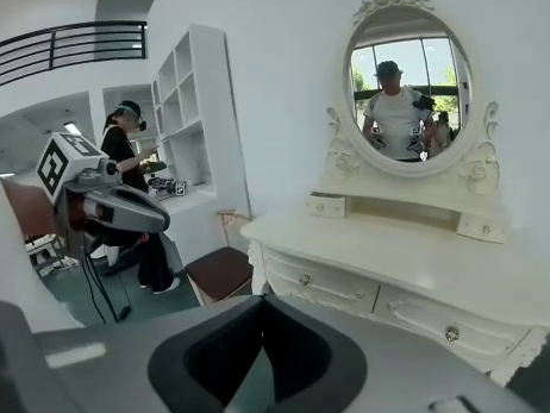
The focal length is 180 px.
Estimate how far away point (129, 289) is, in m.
1.43
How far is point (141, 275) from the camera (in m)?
1.43
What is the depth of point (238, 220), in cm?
117.1
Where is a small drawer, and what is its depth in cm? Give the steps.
Pixel: (326, 205)
Opposite edges: (306, 203), (347, 208)
Apparent size = sqrt((347 - 306)^2 + (208 - 203)^2) = 41 px
True size: about 16.2 cm
Depth = focal length * true size / apparent size = 180 * 16.2 / 41 = 71.1 cm
